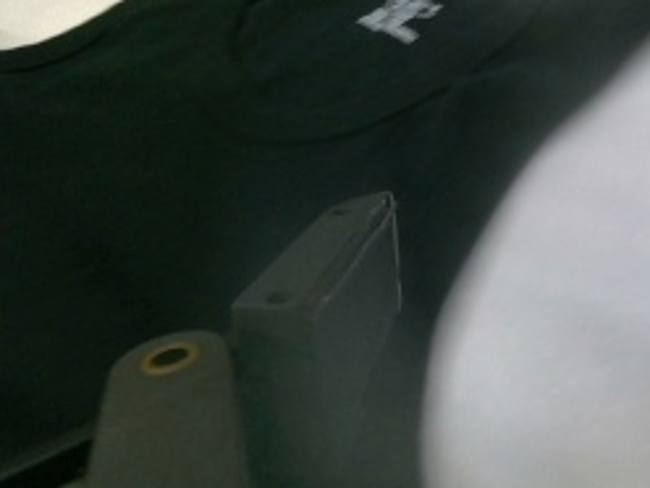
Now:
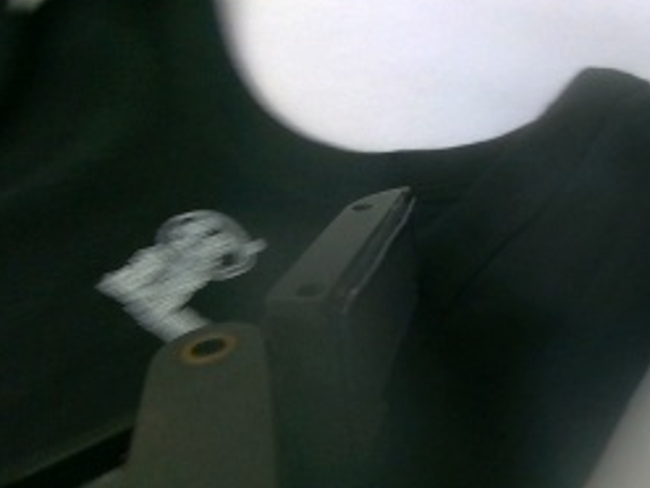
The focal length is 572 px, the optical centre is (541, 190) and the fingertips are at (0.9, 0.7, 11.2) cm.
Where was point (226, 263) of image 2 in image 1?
[423, 12]
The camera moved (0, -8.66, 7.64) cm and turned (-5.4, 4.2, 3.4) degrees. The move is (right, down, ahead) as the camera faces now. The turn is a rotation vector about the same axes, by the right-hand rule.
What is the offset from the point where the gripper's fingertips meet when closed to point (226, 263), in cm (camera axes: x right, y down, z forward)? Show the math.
In image 1: (423, 12)
Lens distortion: small
Without the rotation = (423, 12) rotated by (5.4, -4.2, -3.4) degrees = (361, -44)
Shift in y = -44 - 263 = -307 px
Pixels from centre = -44 - 190 = -234 px
Depth = (focal length * move down - pixels from centre * move ahead) / shift = (572 * (-8.66) - (-234) * 7.64) / (-307) = (-4953.52 - (-1787.76)) / (-307) = -3165.76 / (-307) = 10.3 cm
Right of the camera = (x - centre x) * depth / focal length = (226 - 541) * 10.3 / 572 = -5.7 cm
Down from the camera = (y - centre y) * depth / focal length = (263 - 190) * 10.3 / 572 = 1.3 cm
Offset = (right, down, depth) - fingertips = (-5.7, 1.3, 10.3) - (0.9, 0.7, 11.2) = (-6.6, 0.6, -0.9) cm
Would the fingertips close on that exact spot? no
